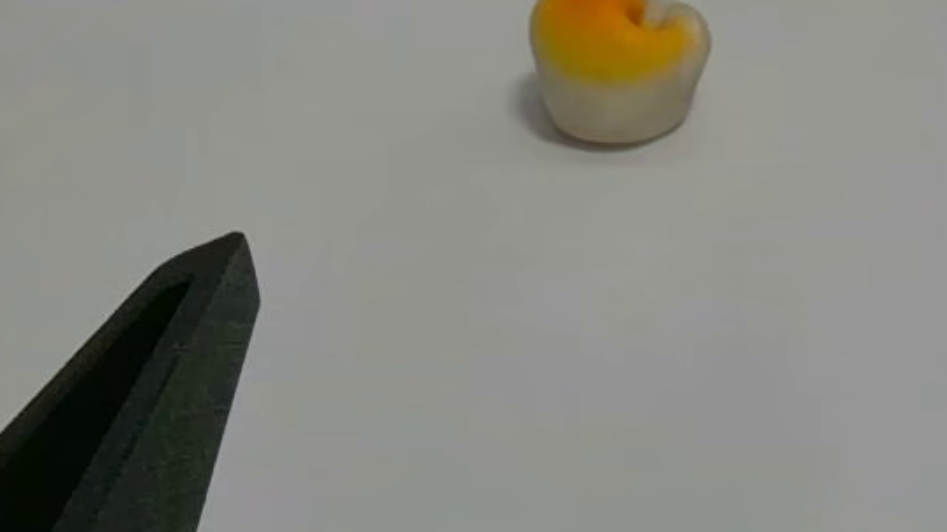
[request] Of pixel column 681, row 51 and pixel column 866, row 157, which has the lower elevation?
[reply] pixel column 866, row 157
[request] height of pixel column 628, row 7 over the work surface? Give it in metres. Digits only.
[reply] 0.044
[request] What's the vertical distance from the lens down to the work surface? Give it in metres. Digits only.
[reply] 0.188
